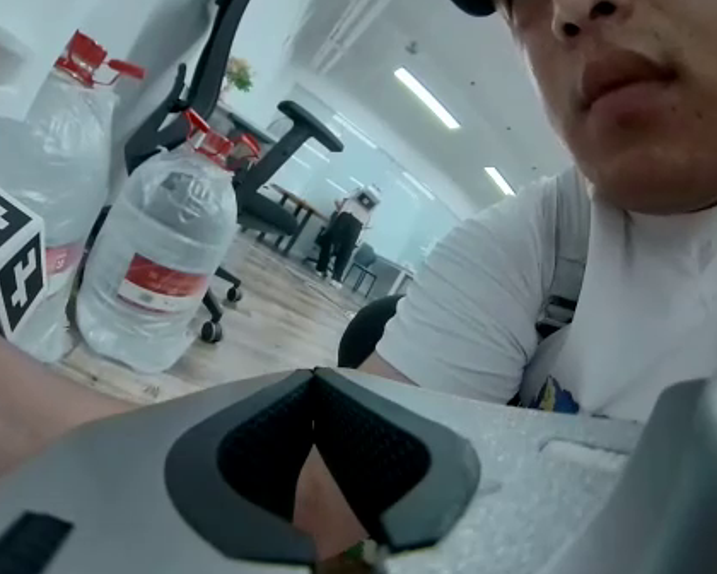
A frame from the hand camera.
nearest to cam (the point at (431, 195)|the point at (270, 110)): The point at (270, 110)
the point at (260, 164) vs the point at (408, 139) nearer: The point at (260, 164)
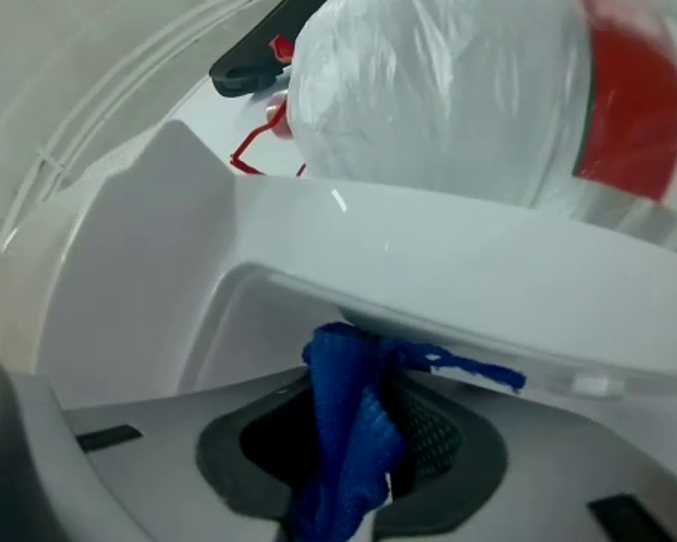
nearest to cam (the point at (163, 365)|the point at (390, 345)): The point at (163, 365)
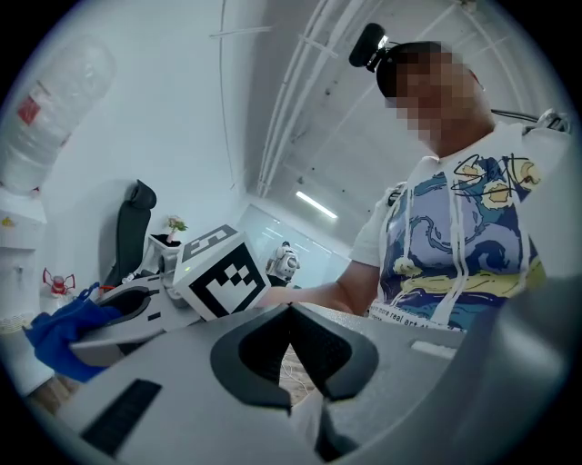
nearest to cam (the point at (316, 153)|the point at (335, 137)): The point at (335, 137)
